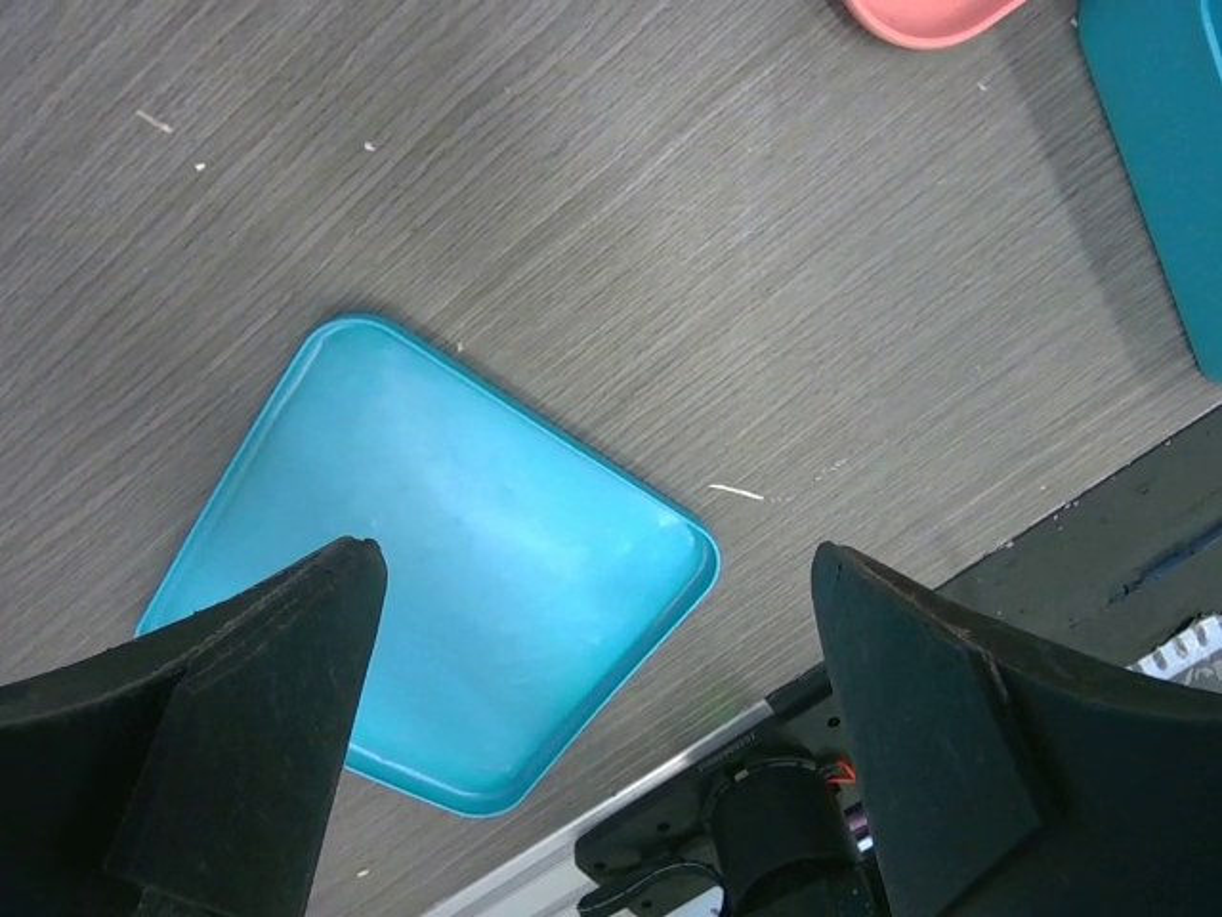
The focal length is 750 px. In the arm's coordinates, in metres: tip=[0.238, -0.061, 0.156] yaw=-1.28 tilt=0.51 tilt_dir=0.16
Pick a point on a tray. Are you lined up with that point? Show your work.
Tray: pixel (545, 572)
Going straight down, the gripper lands at: (573, 371)
Gap right in the picture ~ -0.013 m
Gap up in the picture ~ -0.088 m
Picture right, in the arm's axes = (cos(yaw), sin(yaw)) = (cos(-1.28), sin(-1.28)) = (0.287, -0.958)
Picture up, in the arm's axes = (-sin(yaw), cos(yaw)) = (0.958, 0.287)
Move = gap right * picture right + gap up * picture up = -0.013 * (0.287, -0.958) + (-0.088) * (0.958, 0.287) = (-0.088, -0.013) m
Target = tip + move = (0.238, -0.061) + (-0.088, -0.013) = (0.150, -0.074) m
Length of the move = sqrt((-0.088)**2 + (-0.013)**2) = 0.089 m
Lined up (within 0.02 m)? 0.089 >= 0.02, so no
